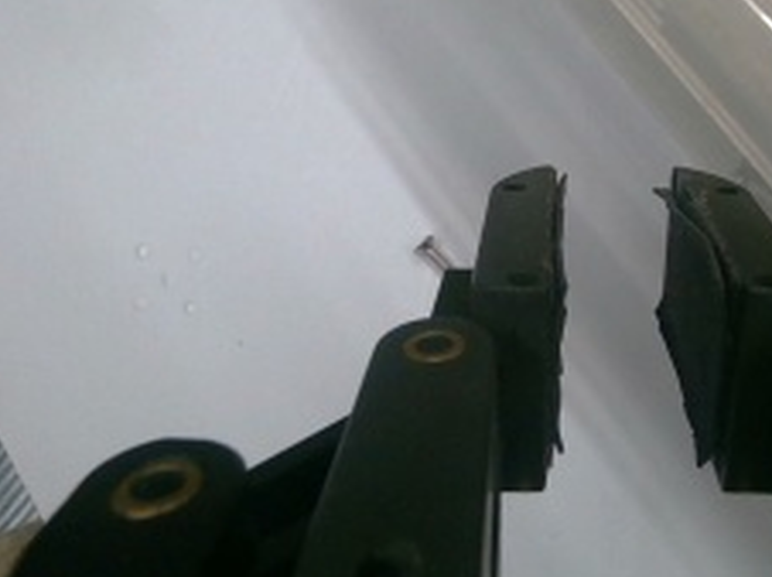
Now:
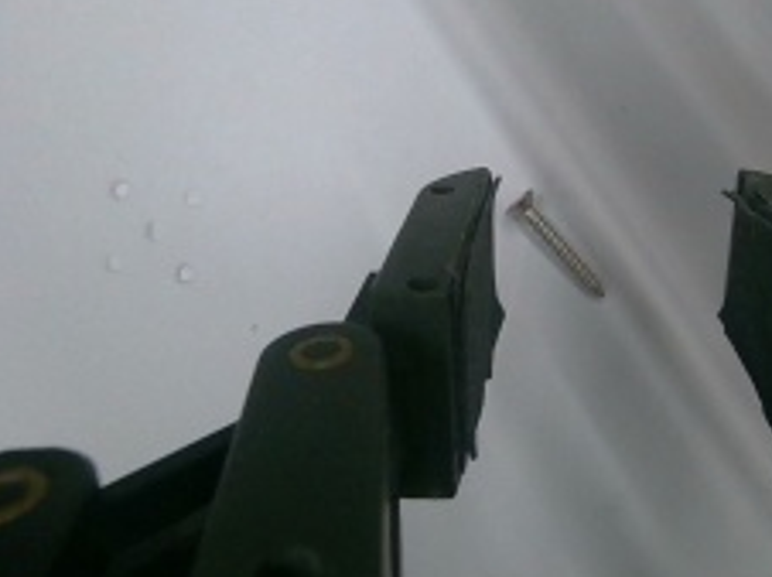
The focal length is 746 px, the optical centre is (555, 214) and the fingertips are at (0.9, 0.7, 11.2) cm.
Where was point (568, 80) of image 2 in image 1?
[459, 157]
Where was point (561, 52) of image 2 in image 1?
[454, 138]
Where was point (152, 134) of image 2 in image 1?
[164, 210]
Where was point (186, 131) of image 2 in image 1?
[188, 207]
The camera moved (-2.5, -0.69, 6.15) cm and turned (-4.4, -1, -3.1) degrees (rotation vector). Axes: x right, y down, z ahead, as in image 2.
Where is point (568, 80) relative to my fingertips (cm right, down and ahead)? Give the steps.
In image 1: (459, 157)
Lens distortion: small
Without the rotation = (459, 157) rotated by (4.4, 1, 3.1) degrees = (476, 94)
Disparity in x = 476 − 568 = -92 px
Pixels from centre = 476 − 555 = -79 px
Depth = (focal length × move right − pixels from centre × move ahead) / disparity = (746 × (-2.5) − (-79) × 6.15) / (-92) = (-1865 − (-485.85)) / (-92) = -1379.15 / (-92) = 15.0 cm
Right of the camera = (x − centre x) × depth / focal length = (568 − 555) × 15.0 / 746 = 0.3 cm
Down from the camera = (y − centre y) × depth / focal length = (80 − 214) × 15.0 / 746 = -2.7 cm
From the fingertips = (right, down, depth) − fingertips = (0.3, -2.7, 15.0) − (0.9, 0.7, 11.2) = (-0.6, -3.4, 3.8) cm
Between the fingers? no
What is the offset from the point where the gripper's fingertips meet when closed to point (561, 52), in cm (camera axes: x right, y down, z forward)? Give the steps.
In image 1: (454, 138)
Lens distortion: small
Without the rotation = (454, 138) rotated by (4.4, 1, 3.1) degrees = (472, 75)
Disparity in x = 472 − 561 = -89 px
Pixels from centre = 472 − 555 = -83 px
Depth = (focal length × move right − pixels from centre × move ahead) / disparity = (746 × (-2.5) − (-83) × 6.15) / (-89) = (-1865 − (-510.45)) / (-89) = -1354.55 / (-89) = 15.2 cm
Right of the camera = (x − centre x) × depth / focal length = (561 − 555) × 15.2 / 746 = 0.1 cm
Down from the camera = (y − centre y) × depth / focal length = (52 − 214) × 15.2 / 746 = -3.3 cm
From the fingertips = (right, down, depth) − fingertips = (0.1, -3.3, 15.2) − (0.9, 0.7, 11.2) = (-0.8, -4.0, 4.0) cm
Between the fingers? no
